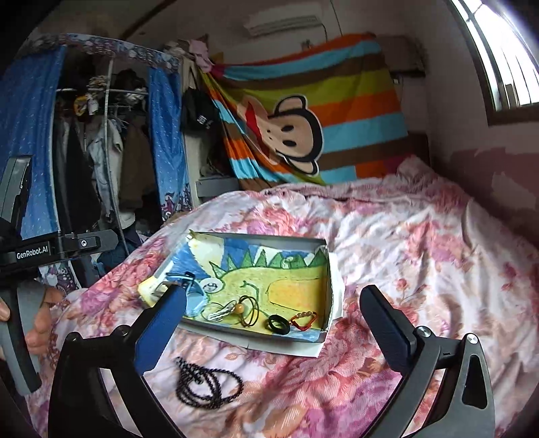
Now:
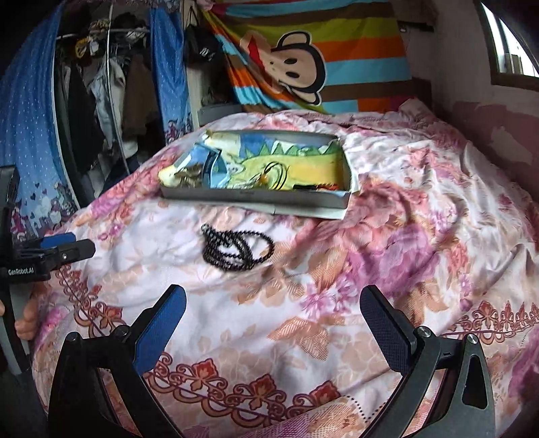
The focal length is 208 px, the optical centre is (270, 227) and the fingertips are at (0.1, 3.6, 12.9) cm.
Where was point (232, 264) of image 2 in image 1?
[200, 404]
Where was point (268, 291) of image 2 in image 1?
out of view
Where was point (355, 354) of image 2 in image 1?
out of view
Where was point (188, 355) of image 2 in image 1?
out of view
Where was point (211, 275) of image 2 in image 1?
[182, 410]
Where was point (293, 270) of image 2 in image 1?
[251, 424]
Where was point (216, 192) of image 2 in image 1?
[191, 321]
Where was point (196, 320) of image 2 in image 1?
out of view
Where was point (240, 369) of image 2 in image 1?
out of view
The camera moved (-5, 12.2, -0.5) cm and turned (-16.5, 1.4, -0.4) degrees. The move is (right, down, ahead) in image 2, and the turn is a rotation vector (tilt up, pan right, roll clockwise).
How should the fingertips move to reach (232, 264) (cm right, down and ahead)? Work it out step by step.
In image 1: (200, 404)
Lens distortion: too large to triangulate
Depth ≈ 24.1 cm
Right of the camera ≈ -4.6 cm
Down from the camera ≈ 4.4 cm
Offset = (right, down, depth) - fingertips = (-4.6, 4.4, 24.1) - (0.1, 3.6, 12.9) = (-4.7, 0.8, 11.2) cm
Between the fingers? no
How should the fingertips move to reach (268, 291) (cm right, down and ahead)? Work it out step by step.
In image 1: out of view, so can't triangulate
Depth ≈ 17.9 cm
Right of the camera ≈ -0.2 cm
Down from the camera ≈ 5.7 cm
Offset = (right, down, depth) - fingertips = (-0.2, 5.7, 17.9) - (0.1, 3.6, 12.9) = (-0.3, 2.1, 5.0) cm
Between the fingers? no
